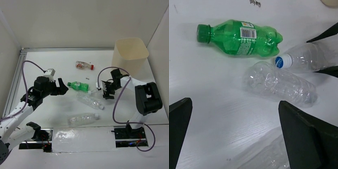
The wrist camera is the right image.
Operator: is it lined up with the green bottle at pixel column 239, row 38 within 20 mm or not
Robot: No.
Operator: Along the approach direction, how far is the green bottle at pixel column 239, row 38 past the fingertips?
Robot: 147 mm.
